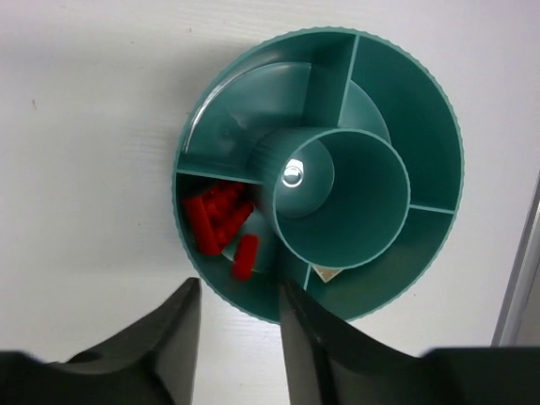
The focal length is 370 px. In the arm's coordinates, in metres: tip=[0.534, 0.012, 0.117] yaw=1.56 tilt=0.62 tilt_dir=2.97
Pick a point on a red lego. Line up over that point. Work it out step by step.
Red lego: at (216, 212)
Going straight down, the gripper lands at: (228, 249)
Offset right in the picture ≈ -0.006 m
Offset up in the picture ≈ 0.020 m
Picture right, in the arm's axes = (cos(yaw), sin(yaw)) = (cos(1.56), sin(1.56)) = (0.011, 1.000)
Picture up, in the arm's axes = (-sin(yaw), cos(yaw)) = (-1.000, 0.011)
Move = offset right × picture right + offset up × picture up = -0.006 × (0.011, 1.000) + 0.020 × (-1.000, 0.011) = (-0.020, -0.006) m
New position = tip + move = (0.534, 0.012) + (-0.020, -0.006) = (0.514, 0.006) m
Distance to move = √((-0.020)² + (-0.006)²) = 0.021 m
Lined up to begin with (within 0.02 m)? 0.021 ≥ 0.02, so no
